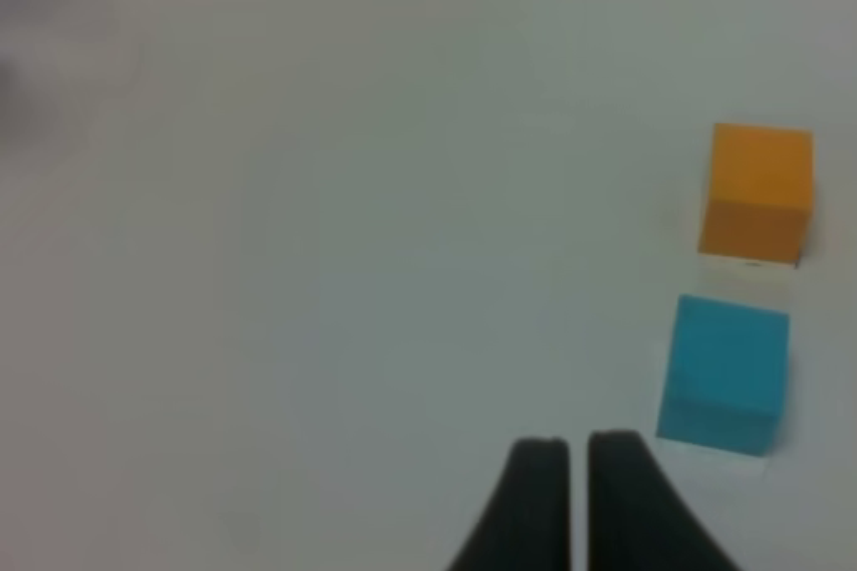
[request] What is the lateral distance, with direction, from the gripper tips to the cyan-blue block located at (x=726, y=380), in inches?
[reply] right: 2.6 inches
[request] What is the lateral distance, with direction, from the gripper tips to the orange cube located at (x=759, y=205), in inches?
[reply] right: 3.4 inches
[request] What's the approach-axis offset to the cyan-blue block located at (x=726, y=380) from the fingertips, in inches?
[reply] 8.1 inches
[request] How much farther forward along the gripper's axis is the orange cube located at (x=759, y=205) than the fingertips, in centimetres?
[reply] 26.8 centimetres
